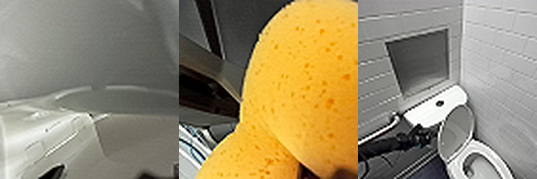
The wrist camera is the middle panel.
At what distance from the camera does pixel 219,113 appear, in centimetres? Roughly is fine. Close to 23 centimetres.
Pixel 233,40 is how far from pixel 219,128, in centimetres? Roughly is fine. About 21 centimetres.
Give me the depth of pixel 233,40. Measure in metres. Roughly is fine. Looks like 0.42 metres.
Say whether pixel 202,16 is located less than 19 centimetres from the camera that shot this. Nope.
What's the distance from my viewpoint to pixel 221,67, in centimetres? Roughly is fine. 24 centimetres or so.
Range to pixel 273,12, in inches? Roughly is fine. Close to 14 inches.
